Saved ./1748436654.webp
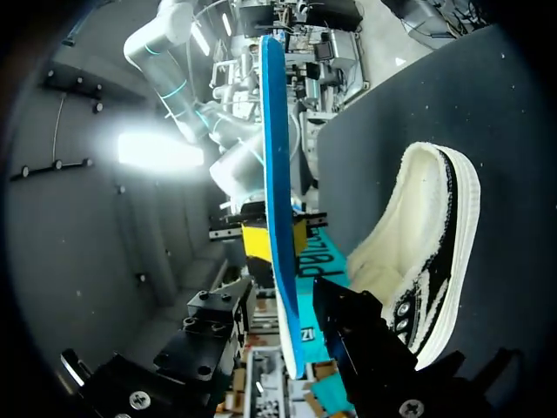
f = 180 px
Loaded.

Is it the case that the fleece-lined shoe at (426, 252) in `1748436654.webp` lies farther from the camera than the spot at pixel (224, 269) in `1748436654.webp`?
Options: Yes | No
No
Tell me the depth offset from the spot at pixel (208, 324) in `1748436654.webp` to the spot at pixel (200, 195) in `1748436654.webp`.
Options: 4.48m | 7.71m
4.48m
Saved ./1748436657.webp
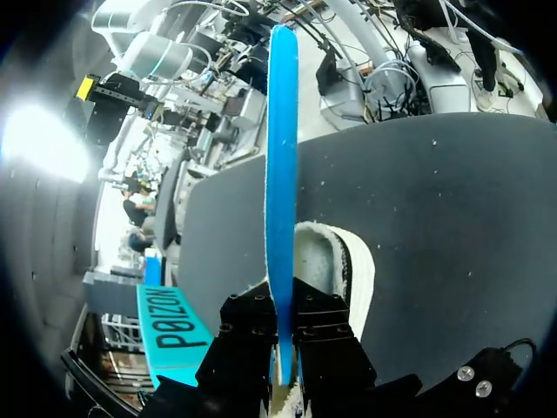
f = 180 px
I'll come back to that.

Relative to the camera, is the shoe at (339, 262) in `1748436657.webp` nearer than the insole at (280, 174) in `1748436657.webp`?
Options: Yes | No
No
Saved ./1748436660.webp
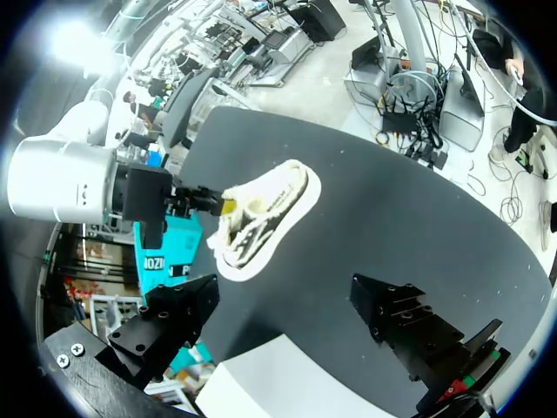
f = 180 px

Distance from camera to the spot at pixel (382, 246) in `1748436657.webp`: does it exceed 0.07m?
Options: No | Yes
Yes
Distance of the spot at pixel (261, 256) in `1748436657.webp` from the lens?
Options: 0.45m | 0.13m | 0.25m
0.25m
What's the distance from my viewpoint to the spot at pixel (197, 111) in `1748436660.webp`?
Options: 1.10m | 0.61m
1.10m
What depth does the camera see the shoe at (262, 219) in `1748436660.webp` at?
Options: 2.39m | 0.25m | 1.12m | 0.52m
0.25m
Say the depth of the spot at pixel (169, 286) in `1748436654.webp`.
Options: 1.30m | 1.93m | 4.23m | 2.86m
2.86m
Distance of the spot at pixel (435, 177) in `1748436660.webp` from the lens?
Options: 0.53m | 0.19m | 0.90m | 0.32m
0.19m
